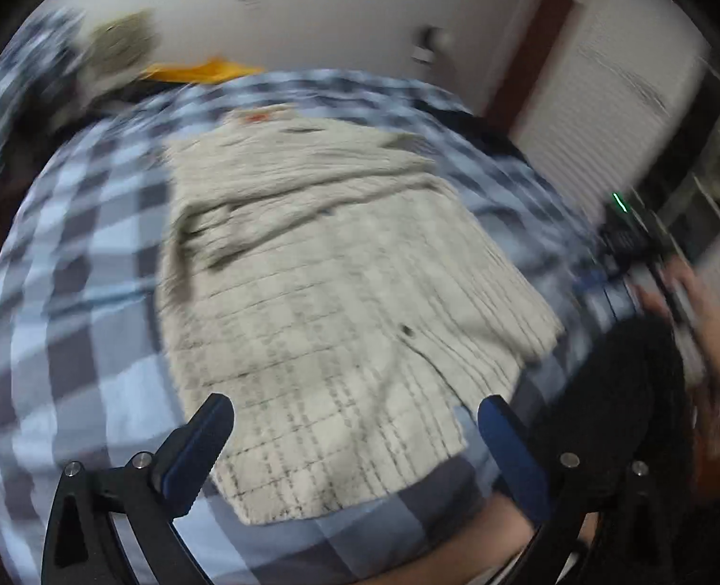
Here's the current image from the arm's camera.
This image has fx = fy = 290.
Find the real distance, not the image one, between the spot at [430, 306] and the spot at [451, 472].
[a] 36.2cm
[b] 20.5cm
b
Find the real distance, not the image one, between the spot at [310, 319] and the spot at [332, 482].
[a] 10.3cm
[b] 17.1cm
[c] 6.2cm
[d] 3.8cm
b
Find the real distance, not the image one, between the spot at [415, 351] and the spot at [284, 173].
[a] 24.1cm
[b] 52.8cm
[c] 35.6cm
c
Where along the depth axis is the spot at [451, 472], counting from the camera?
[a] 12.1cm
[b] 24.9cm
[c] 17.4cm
b
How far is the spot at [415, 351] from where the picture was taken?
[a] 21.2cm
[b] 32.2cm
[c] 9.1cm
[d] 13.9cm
b
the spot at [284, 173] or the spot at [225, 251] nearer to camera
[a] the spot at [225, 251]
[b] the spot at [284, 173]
a
